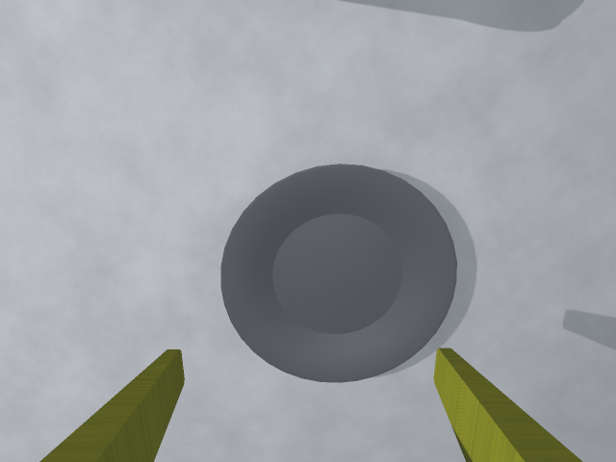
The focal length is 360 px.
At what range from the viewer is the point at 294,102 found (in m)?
0.321

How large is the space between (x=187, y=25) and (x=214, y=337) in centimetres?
29.5

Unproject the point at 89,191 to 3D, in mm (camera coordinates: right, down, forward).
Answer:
(-204, -37, 339)

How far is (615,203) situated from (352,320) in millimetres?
280

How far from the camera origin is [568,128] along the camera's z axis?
33.2 cm

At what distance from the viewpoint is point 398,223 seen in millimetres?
345

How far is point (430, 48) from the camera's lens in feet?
1.020

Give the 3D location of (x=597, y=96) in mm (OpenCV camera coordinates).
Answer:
(258, -120, 325)

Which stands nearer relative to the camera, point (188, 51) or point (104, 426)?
point (104, 426)

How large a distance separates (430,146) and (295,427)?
0.342 m

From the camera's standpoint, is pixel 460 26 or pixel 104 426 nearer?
pixel 104 426

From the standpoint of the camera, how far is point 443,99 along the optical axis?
1.059ft

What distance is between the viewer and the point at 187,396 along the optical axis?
40.6cm

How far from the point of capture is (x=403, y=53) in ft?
1.022

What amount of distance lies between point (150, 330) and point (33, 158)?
0.197m

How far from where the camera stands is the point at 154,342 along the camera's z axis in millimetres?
386

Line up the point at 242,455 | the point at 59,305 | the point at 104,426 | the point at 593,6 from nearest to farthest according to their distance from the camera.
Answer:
1. the point at 104,426
2. the point at 593,6
3. the point at 59,305
4. the point at 242,455

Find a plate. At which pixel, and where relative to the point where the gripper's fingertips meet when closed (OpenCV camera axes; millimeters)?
[339,273], offset (31, -14, 208)
